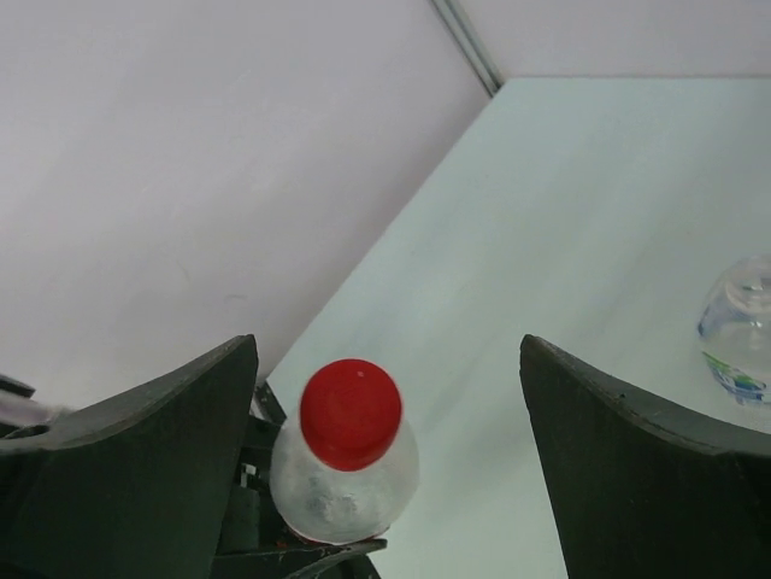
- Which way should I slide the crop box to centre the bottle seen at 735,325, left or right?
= right
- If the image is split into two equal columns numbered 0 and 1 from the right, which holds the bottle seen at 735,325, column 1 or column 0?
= column 0
